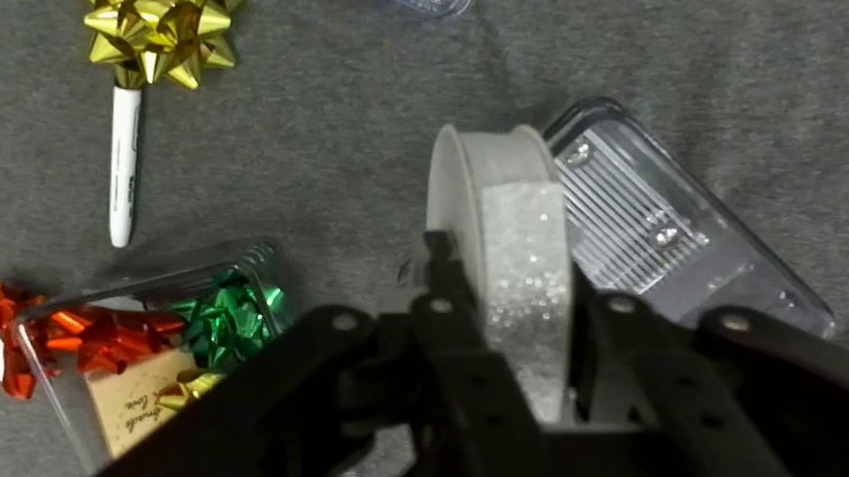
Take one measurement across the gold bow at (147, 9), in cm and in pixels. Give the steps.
Physical size ≈ 5.8 cm
Edge pixels: (93, 9), (232, 9)
Apparent size = 232 − 93 = 139 px
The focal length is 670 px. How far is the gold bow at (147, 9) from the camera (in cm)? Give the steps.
Depth = focal length × physical size / apparent size = 670 × 5.8 / 139 = 28.0 cm
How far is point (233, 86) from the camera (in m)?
0.323
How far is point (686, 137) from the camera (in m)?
0.290
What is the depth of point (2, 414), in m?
0.415
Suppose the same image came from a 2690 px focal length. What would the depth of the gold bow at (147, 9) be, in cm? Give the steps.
Depth = focal length × physical size / apparent size = 2690 × 5.8 / 139 = 112.2 cm
